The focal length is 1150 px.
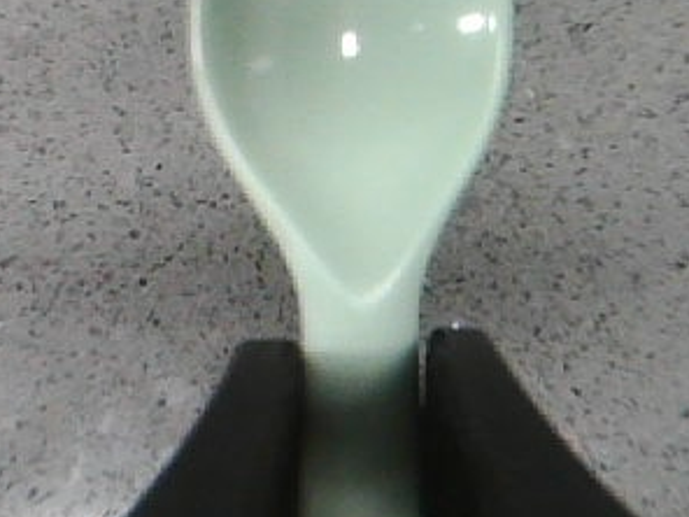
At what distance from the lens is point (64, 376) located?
1.050 ft

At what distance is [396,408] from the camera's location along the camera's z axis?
11.6 centimetres

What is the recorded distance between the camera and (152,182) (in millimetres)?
323

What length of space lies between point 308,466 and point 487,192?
0.219 metres

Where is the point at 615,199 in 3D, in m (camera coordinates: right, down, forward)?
(0.077, -0.017, 0.328)

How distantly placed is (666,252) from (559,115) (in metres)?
0.049

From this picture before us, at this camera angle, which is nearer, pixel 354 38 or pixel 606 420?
pixel 354 38

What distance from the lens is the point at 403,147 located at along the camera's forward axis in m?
0.113

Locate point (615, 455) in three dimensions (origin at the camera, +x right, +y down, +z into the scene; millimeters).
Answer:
(74, 53, 324)

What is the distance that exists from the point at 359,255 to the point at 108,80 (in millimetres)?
226

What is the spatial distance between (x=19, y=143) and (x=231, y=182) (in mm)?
60

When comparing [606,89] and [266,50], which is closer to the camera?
[266,50]

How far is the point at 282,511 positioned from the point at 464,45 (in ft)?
0.156

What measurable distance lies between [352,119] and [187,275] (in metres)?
0.216

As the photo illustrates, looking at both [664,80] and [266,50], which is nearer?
[266,50]

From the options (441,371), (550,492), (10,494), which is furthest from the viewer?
(10,494)

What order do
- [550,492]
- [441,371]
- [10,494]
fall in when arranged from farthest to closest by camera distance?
[10,494], [441,371], [550,492]

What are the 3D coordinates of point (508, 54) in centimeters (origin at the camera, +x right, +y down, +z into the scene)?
(1.7, -2.1, 11.5)

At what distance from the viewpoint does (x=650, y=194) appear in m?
0.328

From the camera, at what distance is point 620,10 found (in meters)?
0.330

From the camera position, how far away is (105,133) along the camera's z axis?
0.323 metres

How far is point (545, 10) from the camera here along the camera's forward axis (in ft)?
1.082

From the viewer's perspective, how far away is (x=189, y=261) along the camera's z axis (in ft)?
1.058
